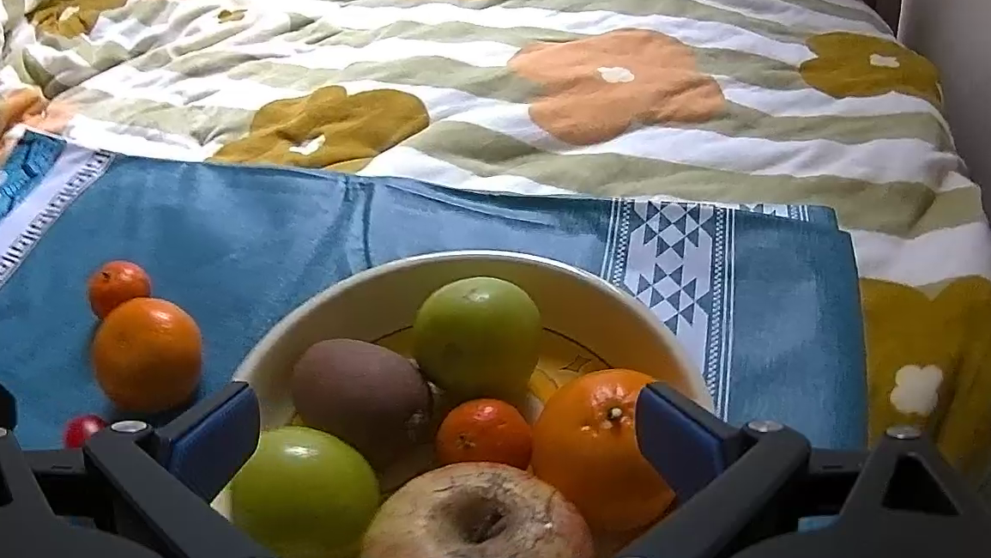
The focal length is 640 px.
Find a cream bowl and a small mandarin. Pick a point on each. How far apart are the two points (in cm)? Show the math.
Cream bowl: pixel (615, 304), depth ≈ 27.1 cm
Small mandarin: pixel (486, 434), depth ≈ 22.7 cm
Difference in the image plane ≈ 7.3 cm
Depth difference = 27.1 − 22.7 = 4.4 cm
Straight-line distance = √(difference in the image plane² + depth difference²) = √(7.3² + 4.4²) = 8.5 cm
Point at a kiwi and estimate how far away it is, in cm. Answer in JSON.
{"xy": [362, 394], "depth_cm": 24.4}
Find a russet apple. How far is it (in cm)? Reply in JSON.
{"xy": [478, 523], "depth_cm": 17.8}
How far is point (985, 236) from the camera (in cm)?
47.4
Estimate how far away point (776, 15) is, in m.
0.90
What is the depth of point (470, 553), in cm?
16.7
